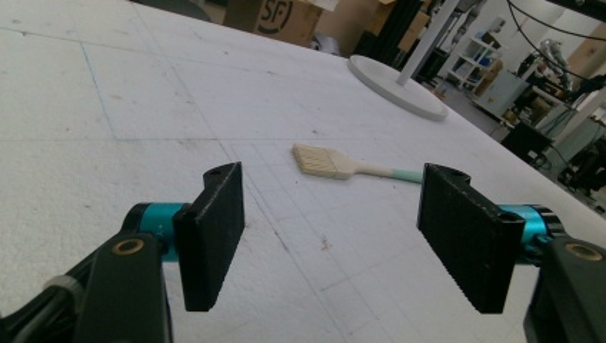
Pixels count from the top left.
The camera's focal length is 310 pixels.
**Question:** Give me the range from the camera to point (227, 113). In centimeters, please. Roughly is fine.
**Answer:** Measured from the camera, point (227, 113) is 25 cm away.

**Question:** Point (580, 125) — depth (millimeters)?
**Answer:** Point (580, 125) appears at a camera distance of 2691 mm.

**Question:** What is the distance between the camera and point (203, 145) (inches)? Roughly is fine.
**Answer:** The camera is separated from point (203, 145) by 8 in.

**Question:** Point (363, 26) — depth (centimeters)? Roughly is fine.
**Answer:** The distance from the camera to point (363, 26) is 296 cm.

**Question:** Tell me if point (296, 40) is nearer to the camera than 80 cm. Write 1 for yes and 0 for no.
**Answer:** 0

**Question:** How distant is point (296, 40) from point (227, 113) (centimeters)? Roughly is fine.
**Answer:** From point (227, 113) to point (296, 40) it is 194 cm.

